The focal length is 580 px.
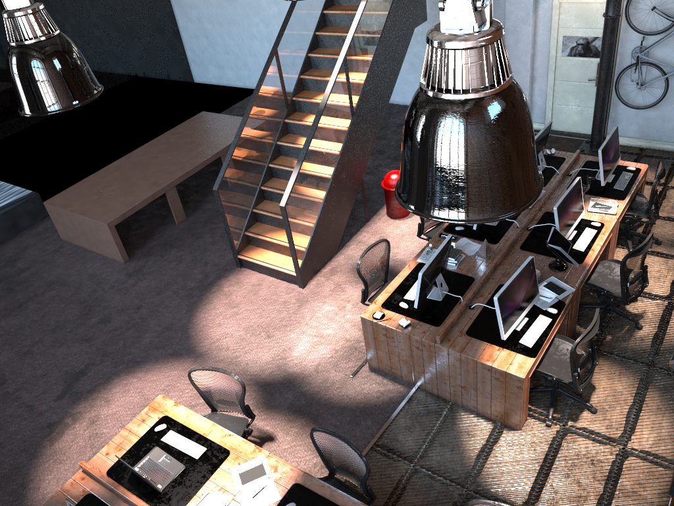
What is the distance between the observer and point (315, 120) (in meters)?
7.14

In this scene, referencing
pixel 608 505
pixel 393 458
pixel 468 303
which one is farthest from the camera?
pixel 468 303

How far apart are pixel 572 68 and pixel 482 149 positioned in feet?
29.8

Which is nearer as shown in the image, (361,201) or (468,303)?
(468,303)

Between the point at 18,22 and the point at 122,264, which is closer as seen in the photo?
the point at 18,22

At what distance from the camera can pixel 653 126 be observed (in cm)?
915

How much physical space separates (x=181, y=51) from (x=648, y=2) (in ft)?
35.6

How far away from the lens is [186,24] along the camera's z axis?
14477mm

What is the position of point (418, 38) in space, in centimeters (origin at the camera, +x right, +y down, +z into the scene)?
(155, -409, 1116)

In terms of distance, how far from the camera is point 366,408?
19.6 ft

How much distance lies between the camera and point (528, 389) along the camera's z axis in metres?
5.31

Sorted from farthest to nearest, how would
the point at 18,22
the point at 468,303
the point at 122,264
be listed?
the point at 122,264
the point at 468,303
the point at 18,22

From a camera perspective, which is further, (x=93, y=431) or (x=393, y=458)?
(x=93, y=431)

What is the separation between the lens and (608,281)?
6291mm

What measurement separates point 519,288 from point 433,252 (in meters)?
1.47

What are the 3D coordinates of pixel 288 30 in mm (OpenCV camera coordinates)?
(-665, -3053, 8022)

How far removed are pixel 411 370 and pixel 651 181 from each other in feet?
16.8

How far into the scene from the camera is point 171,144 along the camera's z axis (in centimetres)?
1040

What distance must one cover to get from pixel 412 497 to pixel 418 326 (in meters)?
1.56

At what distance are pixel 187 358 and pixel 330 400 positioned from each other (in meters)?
1.93

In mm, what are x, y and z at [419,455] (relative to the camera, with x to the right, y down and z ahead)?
(771, 1890, 5450)

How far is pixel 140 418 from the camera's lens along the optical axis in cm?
533

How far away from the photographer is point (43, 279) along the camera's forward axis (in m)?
8.80
